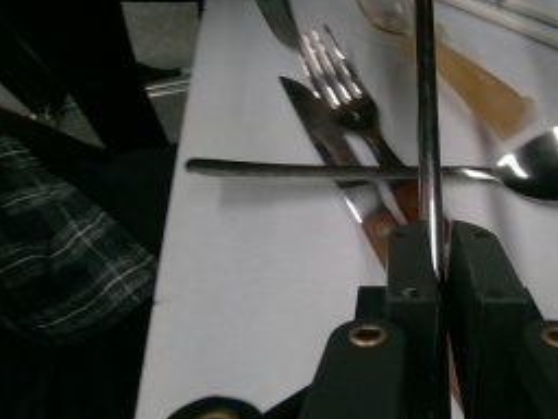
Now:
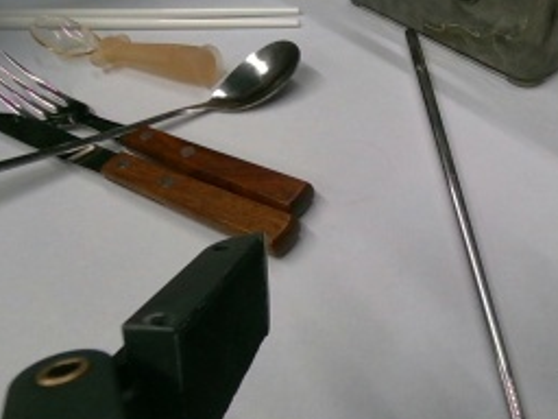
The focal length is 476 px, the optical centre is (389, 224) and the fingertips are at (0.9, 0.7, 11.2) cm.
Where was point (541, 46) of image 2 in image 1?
out of view
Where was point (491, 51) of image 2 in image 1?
out of view
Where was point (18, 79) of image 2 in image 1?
[327, 52]
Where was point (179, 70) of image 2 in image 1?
[480, 105]
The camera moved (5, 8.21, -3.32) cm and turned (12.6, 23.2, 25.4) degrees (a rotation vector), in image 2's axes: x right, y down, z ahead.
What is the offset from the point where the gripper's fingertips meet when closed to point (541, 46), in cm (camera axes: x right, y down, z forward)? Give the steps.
Same point in image 1: out of view, so can't triangulate
Estimated depth ≈ 21.3 cm
Right of the camera = (x - centre x) × depth / focal length = (541 - 389) × 21.3 / 476 = 6.8 cm
Down from the camera = (y - centre y) × depth / focal length = (46 - 224) × 21.3 / 476 = -8.0 cm
From the fingertips = (right, down, depth) - fingertips = (6.8, -8.0, 21.3) - (0.9, 0.7, 11.2) = (5.9, -8.7, 10.1) cm
Between the fingers? no
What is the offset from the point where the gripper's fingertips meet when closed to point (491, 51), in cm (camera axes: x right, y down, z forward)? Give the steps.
Same point in image 1: out of view, so can't triangulate
Estimated depth ≈ 22.8 cm
Right of the camera = (x - centre x) × depth / focal length = (491 - 389) × 22.8 / 476 = 4.9 cm
Down from the camera = (y - centre y) × depth / focal length = (51 - 224) × 22.8 / 476 = -8.3 cm
From the fingertips = (right, down, depth) - fingertips = (4.9, -8.3, 22.8) - (0.9, 0.7, 11.2) = (4.0, -9.0, 11.6) cm
Between the fingers? no
